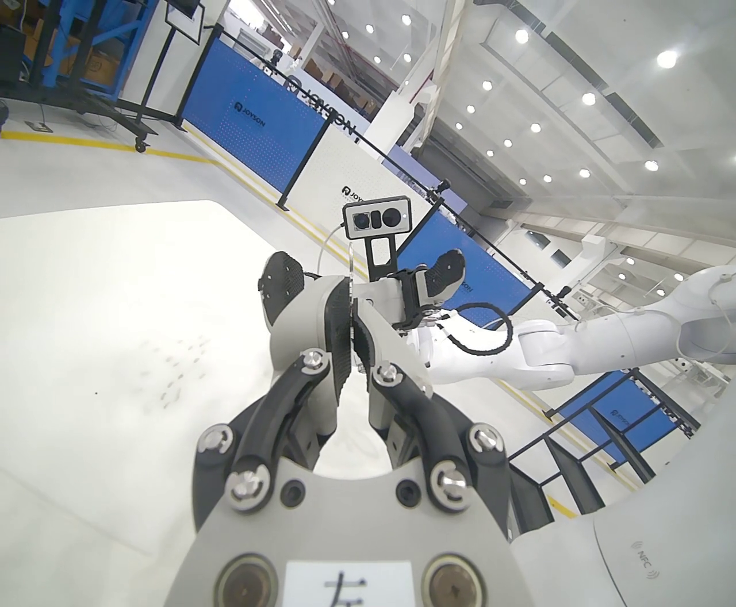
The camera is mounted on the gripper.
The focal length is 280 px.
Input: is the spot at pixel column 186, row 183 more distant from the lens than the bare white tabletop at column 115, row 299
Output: Yes
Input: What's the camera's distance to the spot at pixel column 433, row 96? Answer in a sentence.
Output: In camera coordinates, the spot at pixel column 433, row 96 has a depth of 4.95 m.
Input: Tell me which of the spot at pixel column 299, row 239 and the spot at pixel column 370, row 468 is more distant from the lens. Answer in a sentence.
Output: Between the spot at pixel column 370, row 468 and the spot at pixel column 299, row 239, the one that lies farther from the camera is the spot at pixel column 299, row 239.
